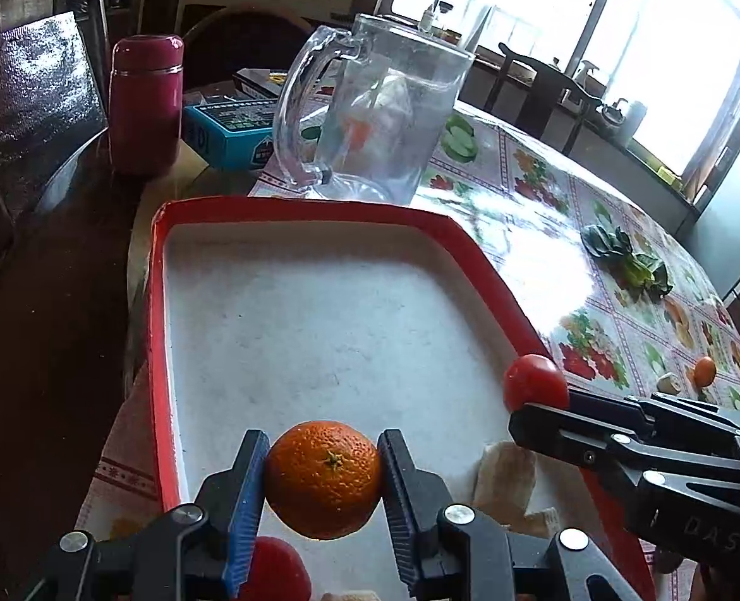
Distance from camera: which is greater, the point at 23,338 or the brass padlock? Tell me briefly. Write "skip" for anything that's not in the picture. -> skip
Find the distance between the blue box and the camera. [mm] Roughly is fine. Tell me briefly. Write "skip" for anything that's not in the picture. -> Somewhere near 268 mm.
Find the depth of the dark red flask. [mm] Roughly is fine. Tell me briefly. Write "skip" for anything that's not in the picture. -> It's 264 mm away.
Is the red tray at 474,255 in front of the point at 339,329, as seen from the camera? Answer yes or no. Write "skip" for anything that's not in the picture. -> no
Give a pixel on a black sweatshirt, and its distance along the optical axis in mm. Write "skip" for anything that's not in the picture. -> skip
